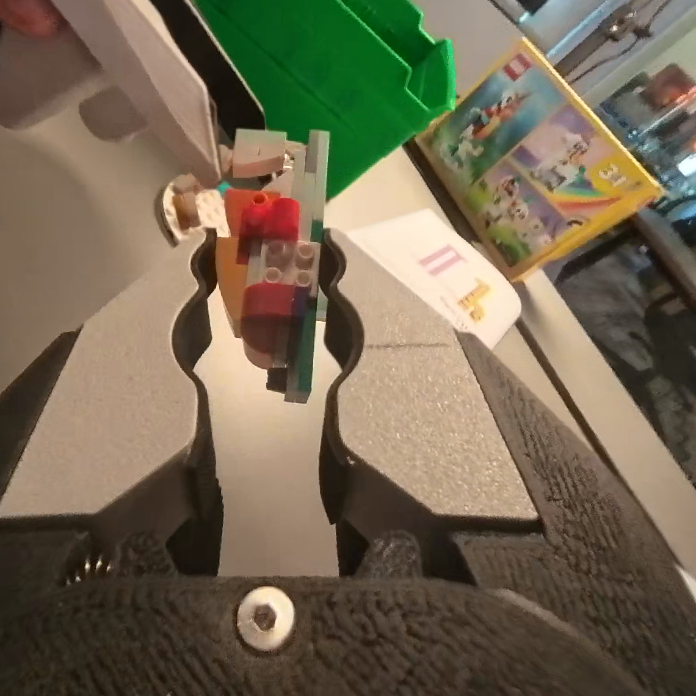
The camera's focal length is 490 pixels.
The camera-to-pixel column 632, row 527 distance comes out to 7.3 cm.
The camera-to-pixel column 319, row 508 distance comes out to 21.3 cm.
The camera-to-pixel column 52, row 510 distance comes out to 6.2 cm.
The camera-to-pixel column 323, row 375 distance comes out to 25.3 cm.
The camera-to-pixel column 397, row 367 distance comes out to 9.0 cm.
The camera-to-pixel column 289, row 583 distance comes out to 5.7 cm.
